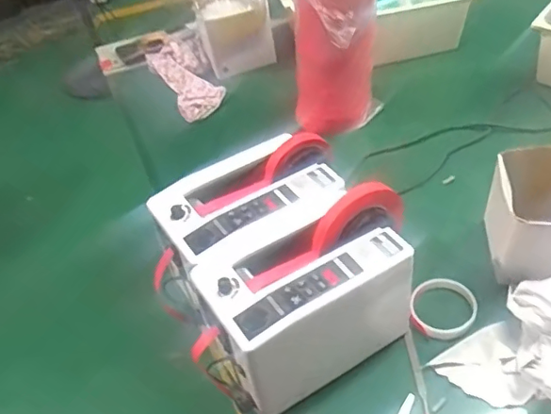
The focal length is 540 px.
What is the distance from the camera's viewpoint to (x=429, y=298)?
67.1cm

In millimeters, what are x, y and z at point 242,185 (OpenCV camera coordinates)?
(-41, -26, 704)

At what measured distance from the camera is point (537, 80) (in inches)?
38.62

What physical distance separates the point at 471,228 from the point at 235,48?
616 millimetres

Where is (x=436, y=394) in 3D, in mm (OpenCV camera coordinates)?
(182, 212, 584)

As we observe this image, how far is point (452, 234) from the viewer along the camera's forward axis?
0.771 meters

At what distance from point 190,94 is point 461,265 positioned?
2.016 feet

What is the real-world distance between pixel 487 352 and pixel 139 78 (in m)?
0.856

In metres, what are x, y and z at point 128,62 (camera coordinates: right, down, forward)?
(-0.301, -0.296, 1.209)

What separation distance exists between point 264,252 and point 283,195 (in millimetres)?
88

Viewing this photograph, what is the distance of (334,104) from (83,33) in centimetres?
213.8

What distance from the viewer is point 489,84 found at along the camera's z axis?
1031 mm

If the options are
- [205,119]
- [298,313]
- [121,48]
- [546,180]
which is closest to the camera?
[298,313]

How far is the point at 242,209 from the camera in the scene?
0.647 metres

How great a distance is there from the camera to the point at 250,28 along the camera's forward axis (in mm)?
1124

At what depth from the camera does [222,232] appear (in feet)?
2.011

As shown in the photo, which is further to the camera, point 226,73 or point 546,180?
point 226,73

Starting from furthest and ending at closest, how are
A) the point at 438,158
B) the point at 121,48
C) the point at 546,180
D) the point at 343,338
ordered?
the point at 121,48, the point at 438,158, the point at 546,180, the point at 343,338

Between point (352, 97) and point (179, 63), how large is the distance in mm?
403

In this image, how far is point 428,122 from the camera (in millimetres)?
958

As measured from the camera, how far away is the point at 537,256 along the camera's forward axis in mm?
620

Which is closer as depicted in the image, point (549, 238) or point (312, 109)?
point (549, 238)
